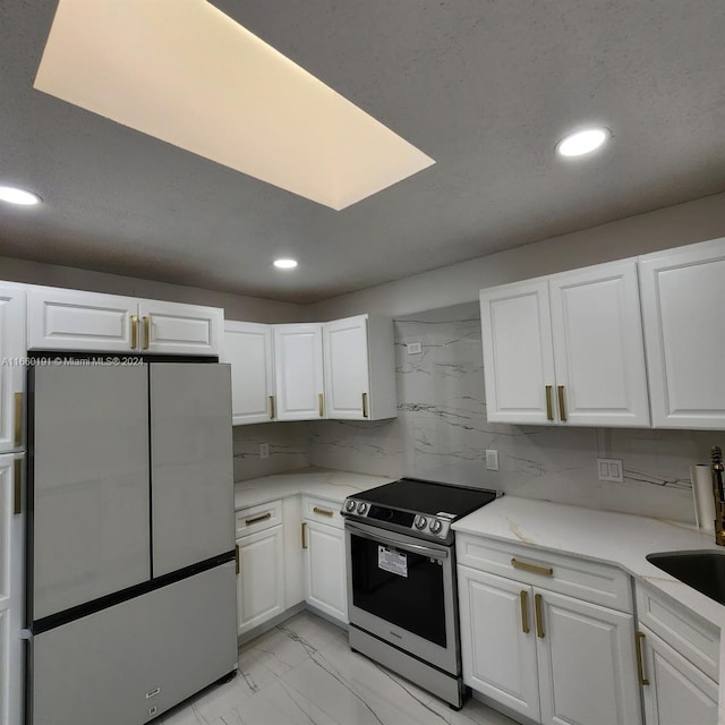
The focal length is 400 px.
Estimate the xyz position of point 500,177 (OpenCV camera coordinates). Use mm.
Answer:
(561, -755, 1640)

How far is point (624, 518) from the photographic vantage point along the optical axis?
79.7 inches

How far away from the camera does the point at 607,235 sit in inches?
85.6

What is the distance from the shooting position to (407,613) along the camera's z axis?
88.0 inches

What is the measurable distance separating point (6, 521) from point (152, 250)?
4.80 ft

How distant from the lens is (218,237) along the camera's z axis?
2.12 m

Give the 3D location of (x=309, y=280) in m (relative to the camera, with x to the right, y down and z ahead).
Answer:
(-0.40, -0.62, 3.06)

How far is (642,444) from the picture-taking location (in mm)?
2035

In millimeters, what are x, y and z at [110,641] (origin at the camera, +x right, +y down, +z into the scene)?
(-1176, 1303, 1878)

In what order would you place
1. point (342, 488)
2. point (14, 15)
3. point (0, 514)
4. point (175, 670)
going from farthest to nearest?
1. point (342, 488)
2. point (175, 670)
3. point (0, 514)
4. point (14, 15)

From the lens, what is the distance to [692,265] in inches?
65.1

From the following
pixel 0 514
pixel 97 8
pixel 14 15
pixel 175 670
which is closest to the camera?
pixel 14 15

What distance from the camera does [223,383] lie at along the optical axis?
7.87 feet

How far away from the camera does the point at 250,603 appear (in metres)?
2.59

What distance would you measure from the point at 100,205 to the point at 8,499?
1289 mm

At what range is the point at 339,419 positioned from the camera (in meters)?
3.28

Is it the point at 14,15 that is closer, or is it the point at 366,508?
the point at 14,15

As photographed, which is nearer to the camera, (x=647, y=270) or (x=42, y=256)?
(x=647, y=270)

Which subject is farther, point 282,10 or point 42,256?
point 42,256

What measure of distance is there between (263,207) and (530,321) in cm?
146

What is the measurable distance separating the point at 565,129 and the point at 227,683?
3.12 metres

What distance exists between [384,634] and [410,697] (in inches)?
12.2

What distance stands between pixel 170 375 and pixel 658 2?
2.29 metres
